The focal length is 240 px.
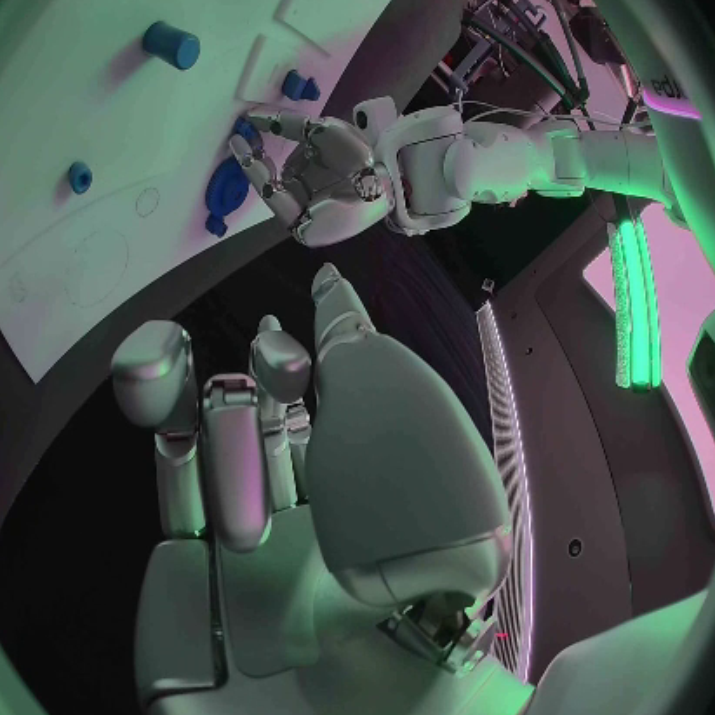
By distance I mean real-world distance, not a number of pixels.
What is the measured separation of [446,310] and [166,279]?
81.62 inches

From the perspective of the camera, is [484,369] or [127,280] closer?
[127,280]

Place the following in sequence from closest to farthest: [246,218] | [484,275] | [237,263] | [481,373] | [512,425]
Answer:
[246,218]
[237,263]
[512,425]
[481,373]
[484,275]

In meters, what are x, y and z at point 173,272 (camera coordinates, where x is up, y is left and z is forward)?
(0.088, 0.229, 0.230)

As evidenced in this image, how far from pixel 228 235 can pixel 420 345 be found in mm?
1234

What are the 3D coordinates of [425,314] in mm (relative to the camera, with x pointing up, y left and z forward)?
(249, -487, 1646)

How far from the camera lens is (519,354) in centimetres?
186.9

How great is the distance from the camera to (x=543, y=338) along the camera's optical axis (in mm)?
1706

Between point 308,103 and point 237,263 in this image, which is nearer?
point 308,103

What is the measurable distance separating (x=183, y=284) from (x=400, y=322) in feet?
3.870

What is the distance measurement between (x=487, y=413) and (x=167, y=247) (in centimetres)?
207.8

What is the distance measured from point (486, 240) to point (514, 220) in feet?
1.359

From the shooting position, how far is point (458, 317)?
2.191 metres

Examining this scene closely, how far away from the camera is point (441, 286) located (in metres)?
2.225

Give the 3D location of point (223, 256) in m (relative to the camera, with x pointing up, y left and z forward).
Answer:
(0.133, 0.214, 0.328)

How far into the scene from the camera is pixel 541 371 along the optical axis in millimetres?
1563

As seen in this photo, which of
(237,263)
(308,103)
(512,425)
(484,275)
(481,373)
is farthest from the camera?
(484,275)

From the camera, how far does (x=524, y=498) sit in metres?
1.159

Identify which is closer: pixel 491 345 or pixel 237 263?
pixel 237 263

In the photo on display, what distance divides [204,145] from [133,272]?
120mm

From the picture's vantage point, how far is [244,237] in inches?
13.73

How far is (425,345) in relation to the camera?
1.441 metres

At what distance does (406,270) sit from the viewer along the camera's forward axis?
1.761m
